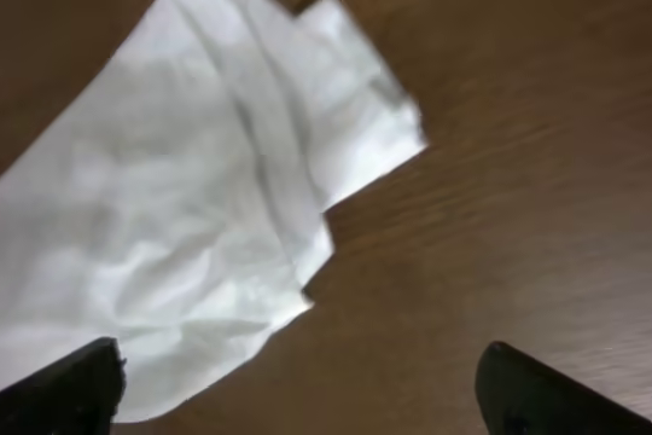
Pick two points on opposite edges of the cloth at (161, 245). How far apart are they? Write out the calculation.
Physical span ~ 16.4 cm
Endpoints: (39, 138), (267, 338)
Span in pixels = sqrt((267 - 39)**2 + (338 - 138)**2) = 303 px
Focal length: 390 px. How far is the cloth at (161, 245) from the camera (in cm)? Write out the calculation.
Distance = focal length * physical span / span in pixels = 390 * 16.4 / 303 = 21.1 cm
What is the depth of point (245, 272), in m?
0.196
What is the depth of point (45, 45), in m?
0.217
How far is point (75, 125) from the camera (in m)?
0.207
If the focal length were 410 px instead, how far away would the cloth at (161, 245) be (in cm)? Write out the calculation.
Distance = focal length * physical span / span in pixels = 410 * 16.4 / 303 = 22.2 cm
